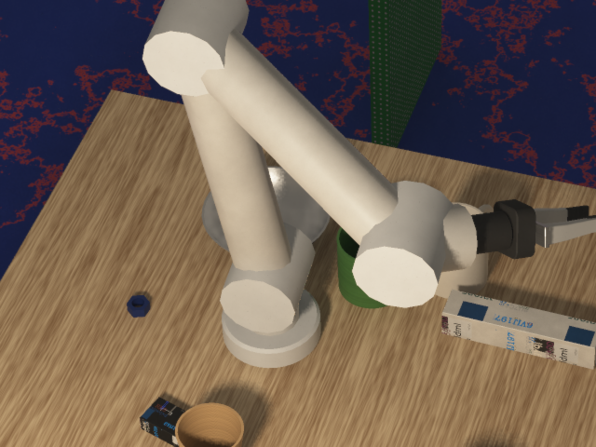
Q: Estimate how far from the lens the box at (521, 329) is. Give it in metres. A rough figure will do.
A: About 2.8 m.
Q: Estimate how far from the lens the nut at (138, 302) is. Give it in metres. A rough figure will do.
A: About 2.9 m.
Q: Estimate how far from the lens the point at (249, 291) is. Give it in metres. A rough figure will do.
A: About 2.8 m.
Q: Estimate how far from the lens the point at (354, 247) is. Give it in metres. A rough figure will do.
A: About 2.9 m.
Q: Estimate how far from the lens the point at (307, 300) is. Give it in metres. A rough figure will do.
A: About 2.9 m.
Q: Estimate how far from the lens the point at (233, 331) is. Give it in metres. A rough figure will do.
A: About 2.8 m.
